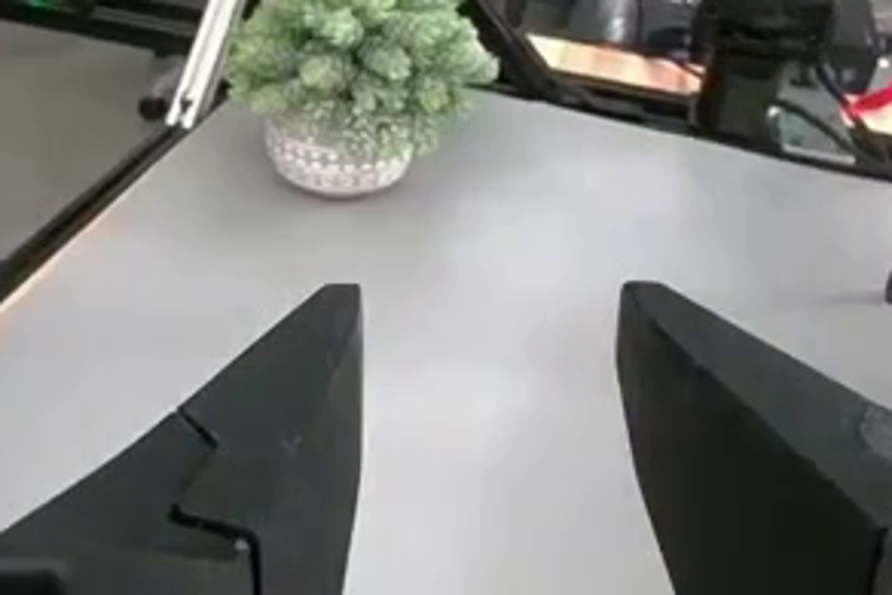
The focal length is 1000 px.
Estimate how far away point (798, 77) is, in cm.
70.6
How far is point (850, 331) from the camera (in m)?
0.543
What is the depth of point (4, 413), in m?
0.433
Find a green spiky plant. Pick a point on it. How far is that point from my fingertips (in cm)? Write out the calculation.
Where the fingertips would meet: at (515, 335), depth ≈ 10.9 cm
Green spiky plant: at (358, 56), depth ≈ 56.2 cm
Ahead = object depth - fingertip depth = 56.2 - 10.9 = 45.3 cm
Right of the fingertips ≈ -4.4 cm
Down from the fingertips ≈ -8.0 cm
Straight-line distance = √(ahead² + right² + down²) = √(45.3² + (-4.4)² + (-8.0)²) = 46.2 cm
